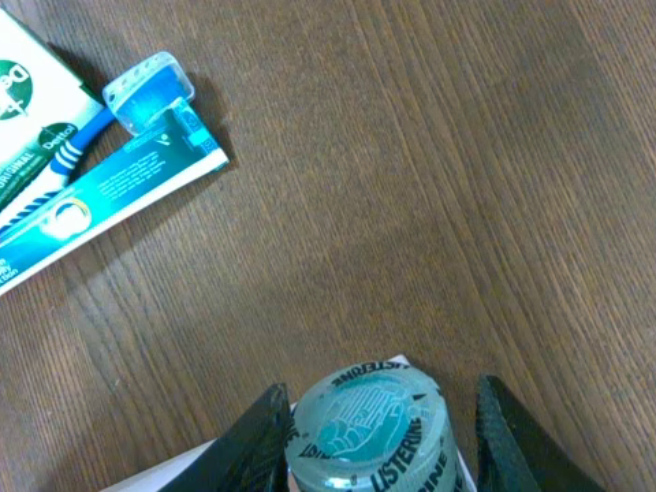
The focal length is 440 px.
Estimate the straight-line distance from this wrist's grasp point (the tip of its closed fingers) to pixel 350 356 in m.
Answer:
0.108

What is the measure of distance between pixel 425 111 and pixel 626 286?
0.416 feet

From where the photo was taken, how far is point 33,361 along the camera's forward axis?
213 mm

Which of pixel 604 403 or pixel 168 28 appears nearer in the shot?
pixel 604 403

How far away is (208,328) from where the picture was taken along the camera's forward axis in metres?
0.208

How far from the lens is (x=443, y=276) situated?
0.203m

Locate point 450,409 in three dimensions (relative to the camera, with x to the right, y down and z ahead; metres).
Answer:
(0.055, 0.074, 0.196)

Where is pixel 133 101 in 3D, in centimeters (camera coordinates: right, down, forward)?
(-8.7, -6.5, 20.7)

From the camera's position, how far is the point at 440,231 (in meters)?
0.206

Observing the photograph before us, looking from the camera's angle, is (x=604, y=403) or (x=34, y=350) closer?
(x=604, y=403)

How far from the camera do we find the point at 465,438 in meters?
0.193

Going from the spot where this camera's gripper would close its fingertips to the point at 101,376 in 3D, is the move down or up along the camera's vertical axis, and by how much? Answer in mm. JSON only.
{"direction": "down", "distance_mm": 24}

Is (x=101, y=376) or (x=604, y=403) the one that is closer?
(x=604, y=403)

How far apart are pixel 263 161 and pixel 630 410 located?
0.673 ft

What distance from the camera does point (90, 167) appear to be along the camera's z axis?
21.9cm

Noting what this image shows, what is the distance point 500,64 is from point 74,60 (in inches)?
8.33

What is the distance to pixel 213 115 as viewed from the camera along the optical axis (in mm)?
221

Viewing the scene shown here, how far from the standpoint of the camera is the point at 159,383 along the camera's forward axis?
0.207 m

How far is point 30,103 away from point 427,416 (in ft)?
0.677

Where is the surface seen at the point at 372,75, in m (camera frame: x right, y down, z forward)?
(0.022, -0.084, 0.218)

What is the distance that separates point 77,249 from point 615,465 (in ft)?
0.868

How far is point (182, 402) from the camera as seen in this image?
0.205 meters

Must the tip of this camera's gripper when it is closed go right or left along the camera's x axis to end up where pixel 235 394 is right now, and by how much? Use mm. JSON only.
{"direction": "left", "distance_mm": 49}

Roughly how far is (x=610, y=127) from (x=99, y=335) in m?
0.263

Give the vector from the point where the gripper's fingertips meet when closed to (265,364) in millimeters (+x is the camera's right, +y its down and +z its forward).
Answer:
(-36, 19, 109)
